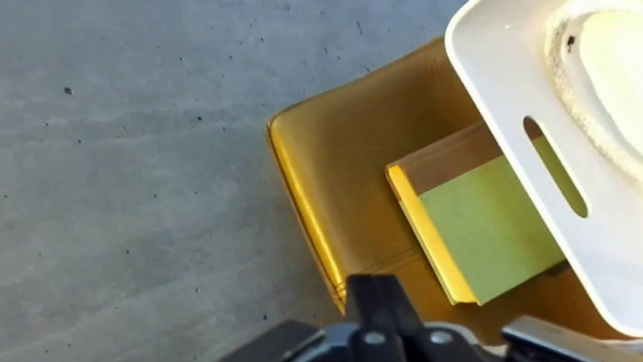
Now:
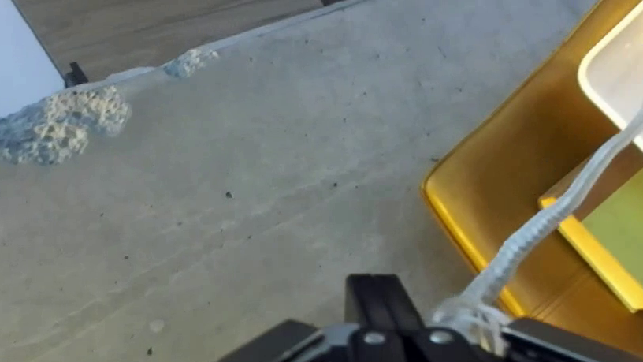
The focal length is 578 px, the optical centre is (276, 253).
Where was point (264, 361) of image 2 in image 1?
on the gripper
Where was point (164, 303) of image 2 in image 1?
out of view
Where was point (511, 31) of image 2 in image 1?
[434, 31]
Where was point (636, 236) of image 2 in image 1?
[470, 224]
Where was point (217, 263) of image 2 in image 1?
[31, 157]
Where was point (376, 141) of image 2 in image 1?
[259, 89]
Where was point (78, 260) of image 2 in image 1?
out of view
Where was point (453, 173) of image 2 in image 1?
[306, 118]
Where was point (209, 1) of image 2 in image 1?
out of view
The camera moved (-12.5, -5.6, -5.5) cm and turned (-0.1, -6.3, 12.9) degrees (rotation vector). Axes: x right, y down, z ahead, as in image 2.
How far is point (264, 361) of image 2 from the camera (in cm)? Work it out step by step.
In image 1: it moves with the camera, so can't triangulate
Estimated depth ≈ 11.5 cm
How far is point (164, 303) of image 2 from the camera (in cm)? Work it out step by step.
In image 1: out of view, so can't triangulate
Estimated depth ≈ 59.6 cm
